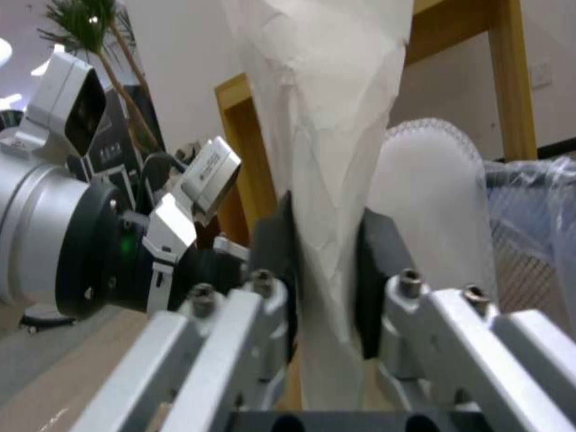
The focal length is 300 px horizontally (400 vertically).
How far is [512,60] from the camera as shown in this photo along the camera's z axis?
121.1cm

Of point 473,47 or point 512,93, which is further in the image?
point 473,47

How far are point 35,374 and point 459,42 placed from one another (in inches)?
97.23

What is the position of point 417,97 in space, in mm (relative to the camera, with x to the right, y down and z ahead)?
(765, -529, 1767)

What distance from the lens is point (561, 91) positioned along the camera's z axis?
149.2 cm

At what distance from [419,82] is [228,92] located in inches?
43.40

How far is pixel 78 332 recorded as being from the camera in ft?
5.911

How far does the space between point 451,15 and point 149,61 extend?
2156 millimetres

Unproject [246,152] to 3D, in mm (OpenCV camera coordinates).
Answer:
(-250, -287, 1815)

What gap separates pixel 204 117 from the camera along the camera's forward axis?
2337mm

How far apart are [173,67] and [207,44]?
34.7cm

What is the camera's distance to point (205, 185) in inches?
8.94

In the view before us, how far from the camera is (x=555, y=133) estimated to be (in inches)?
60.07

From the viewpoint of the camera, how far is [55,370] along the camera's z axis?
1.439 m

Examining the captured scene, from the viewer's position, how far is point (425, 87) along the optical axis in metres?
1.742

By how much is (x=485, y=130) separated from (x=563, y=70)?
1.219 ft

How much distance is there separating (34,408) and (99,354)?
26.3 cm

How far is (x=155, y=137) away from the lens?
8.415 feet

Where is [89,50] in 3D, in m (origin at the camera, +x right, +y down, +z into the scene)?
(-1.551, -0.972, 2.355)
